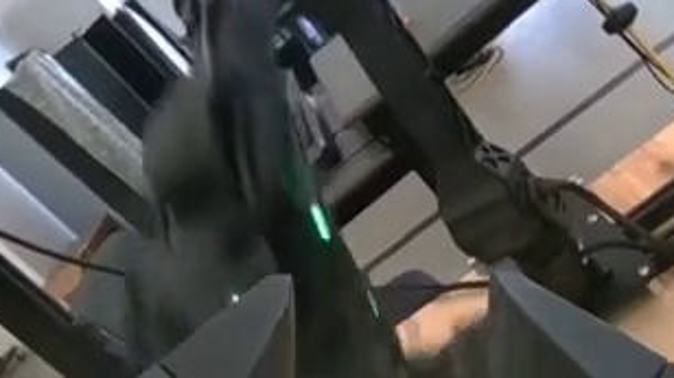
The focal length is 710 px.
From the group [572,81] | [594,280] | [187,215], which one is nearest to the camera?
[187,215]

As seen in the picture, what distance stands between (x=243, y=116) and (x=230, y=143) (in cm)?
1.5

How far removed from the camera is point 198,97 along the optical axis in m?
0.36

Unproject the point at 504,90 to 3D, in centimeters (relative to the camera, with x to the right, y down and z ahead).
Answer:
(79.3, -46.8, 336.7)

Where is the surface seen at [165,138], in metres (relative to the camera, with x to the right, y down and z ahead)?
(-0.088, -0.026, 0.363)

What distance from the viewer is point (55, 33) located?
503.2 centimetres

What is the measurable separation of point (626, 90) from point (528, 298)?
276.1 centimetres

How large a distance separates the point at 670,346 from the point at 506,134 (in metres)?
2.54

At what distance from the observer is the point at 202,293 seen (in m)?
0.31

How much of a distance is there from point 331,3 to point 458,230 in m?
0.21

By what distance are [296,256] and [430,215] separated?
2586 millimetres

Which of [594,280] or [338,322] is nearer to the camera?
[338,322]

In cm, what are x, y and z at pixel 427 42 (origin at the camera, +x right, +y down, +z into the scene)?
(13.6, -22.1, 106.5)

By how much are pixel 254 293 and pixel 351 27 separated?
1.615 feet

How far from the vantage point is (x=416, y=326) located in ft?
2.60

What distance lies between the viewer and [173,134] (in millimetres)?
359

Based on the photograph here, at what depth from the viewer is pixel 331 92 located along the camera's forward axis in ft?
4.31

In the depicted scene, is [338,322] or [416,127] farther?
[416,127]

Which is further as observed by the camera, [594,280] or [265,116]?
[594,280]

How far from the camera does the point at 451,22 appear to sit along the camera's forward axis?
105.6cm

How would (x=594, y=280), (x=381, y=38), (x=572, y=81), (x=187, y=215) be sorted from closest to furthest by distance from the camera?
(x=187, y=215) → (x=381, y=38) → (x=594, y=280) → (x=572, y=81)

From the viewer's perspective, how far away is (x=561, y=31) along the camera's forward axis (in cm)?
343.3

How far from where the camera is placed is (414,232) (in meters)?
2.89
